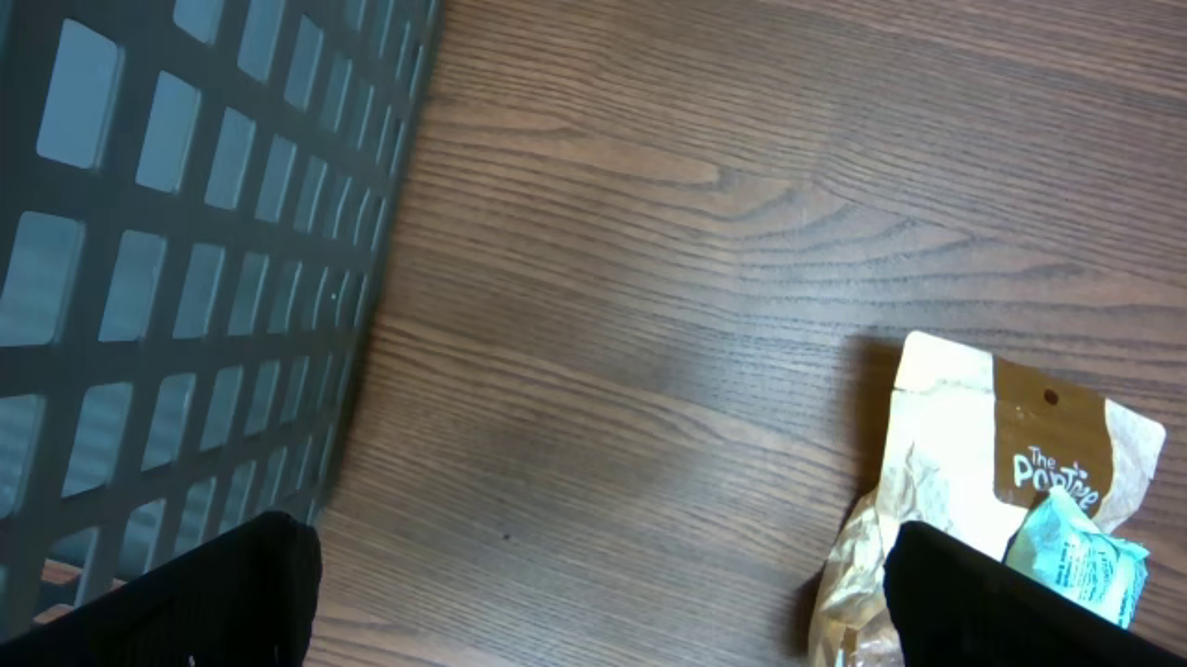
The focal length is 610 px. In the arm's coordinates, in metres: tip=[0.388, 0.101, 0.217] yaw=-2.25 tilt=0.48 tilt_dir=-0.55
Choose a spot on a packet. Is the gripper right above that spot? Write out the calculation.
Packet: at (1085, 564)
Spot straight below the gripper: (622, 406)
Gap right in the picture ≈ 0.186 m
Gap up in the picture ≈ -0.053 m
Picture right, in the arm's axes = (cos(yaw), sin(yaw)) = (cos(-2.25), sin(-2.25)) = (-0.628, -0.778)
Picture up, in the arm's axes = (-sin(yaw), cos(yaw)) = (0.778, -0.628)
Move = gap right * picture right + gap up * picture up = 0.186 * (-0.628, -0.778) + (-0.053) * (0.778, -0.628) = (-0.158, -0.111) m
Target = tip + move = (0.388, 0.101) + (-0.158, -0.111) = (0.230, -0.010) m
Length of the move = sqrt((-0.158)^2 + (-0.111)^2) = 0.193 m
Lined up (within 0.02 m)? 0.193 >= 0.02, so no
